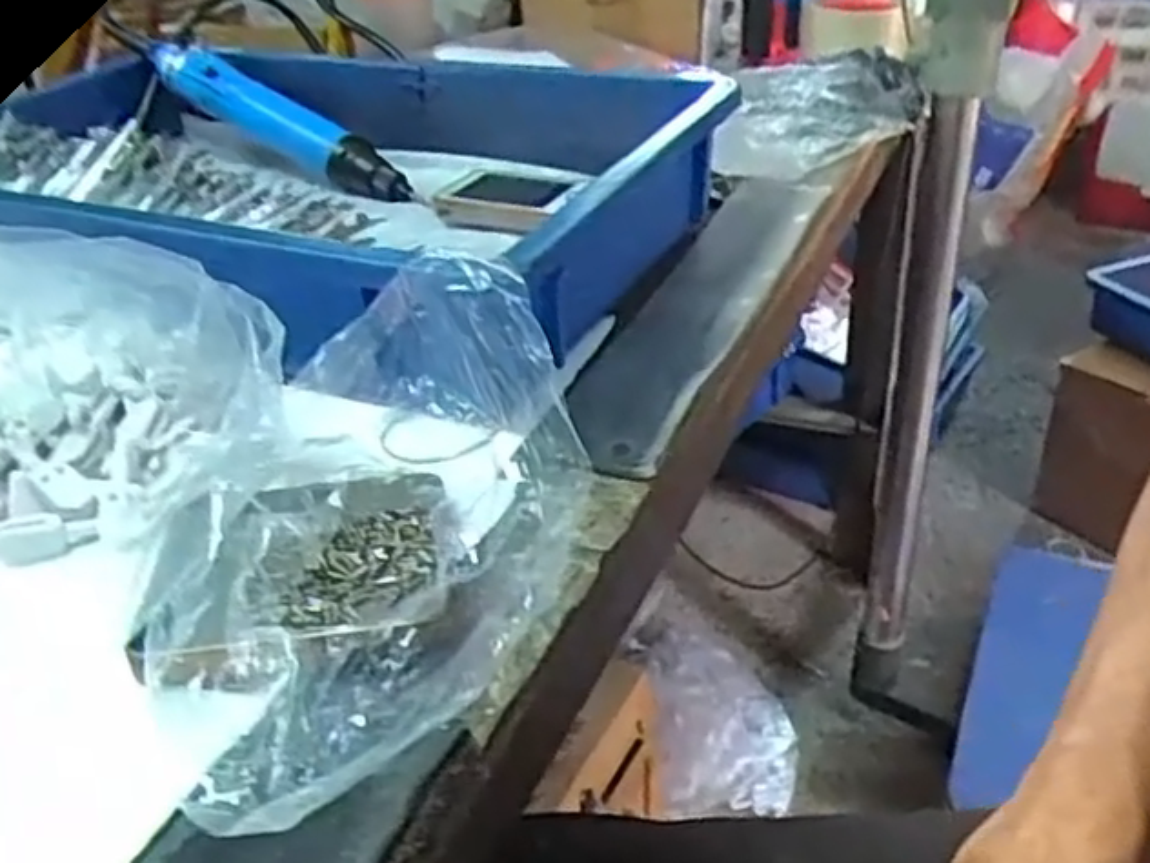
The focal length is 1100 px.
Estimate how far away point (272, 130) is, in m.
0.725
